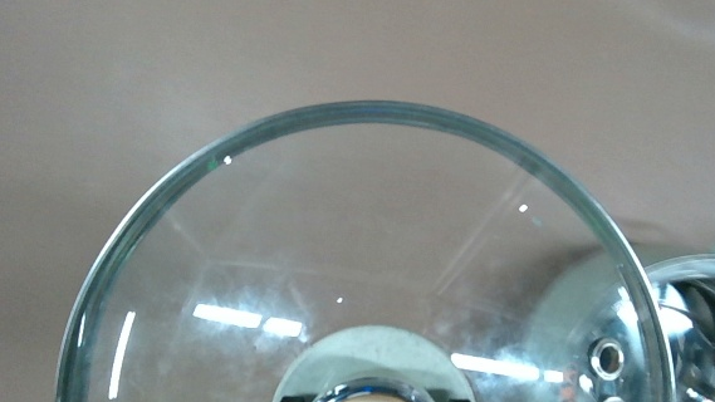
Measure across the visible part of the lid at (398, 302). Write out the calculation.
Real span ≈ 24.4 cm
Edges: (79, 295), (654, 308)
Span in the image = √((654 - 79)² + (308 - 295)²) = 575 px
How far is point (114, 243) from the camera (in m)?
0.198
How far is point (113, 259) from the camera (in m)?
0.198
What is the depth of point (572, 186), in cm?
21.7
